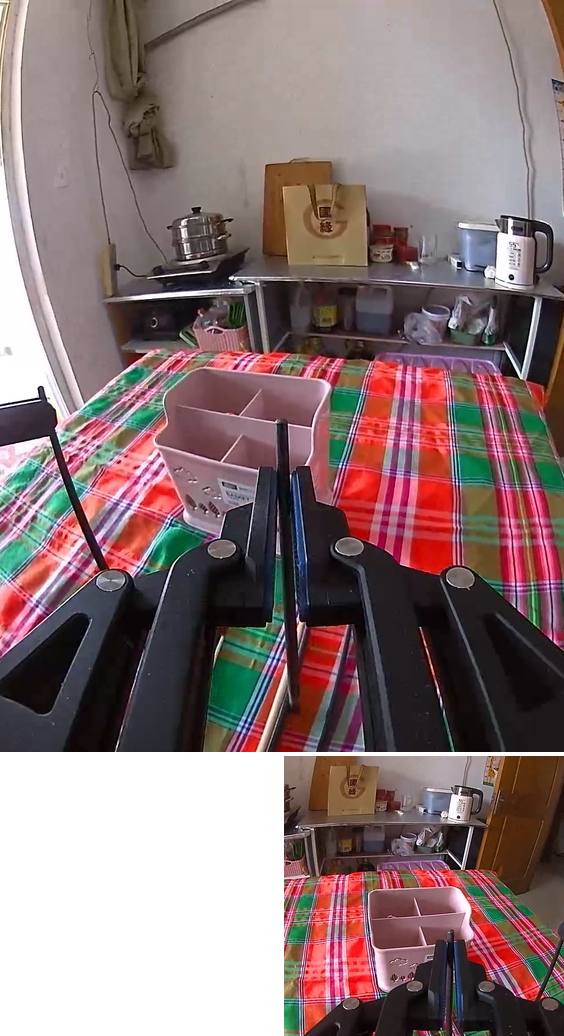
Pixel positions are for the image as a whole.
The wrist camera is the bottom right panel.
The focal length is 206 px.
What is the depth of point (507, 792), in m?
1.284
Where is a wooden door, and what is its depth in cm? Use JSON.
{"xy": [531, 786], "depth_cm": 136.0}
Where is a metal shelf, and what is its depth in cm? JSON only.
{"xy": [394, 823], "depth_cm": 107.7}
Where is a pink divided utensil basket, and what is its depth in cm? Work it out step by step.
Pixel: (418, 922)
Edges: (371, 941), (472, 929)
Span in the image = √((472 - 371)² + (941 - 929)²) = 102 px
Actual span ≈ 15.3 cm
Distance from the camera = focal length × actual span / span in the image = 206 × 15.3 / 102 = 30.9 cm
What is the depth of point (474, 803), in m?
1.253
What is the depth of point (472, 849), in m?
1.475
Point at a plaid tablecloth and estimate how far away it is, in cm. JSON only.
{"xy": [304, 959], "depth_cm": 30.1}
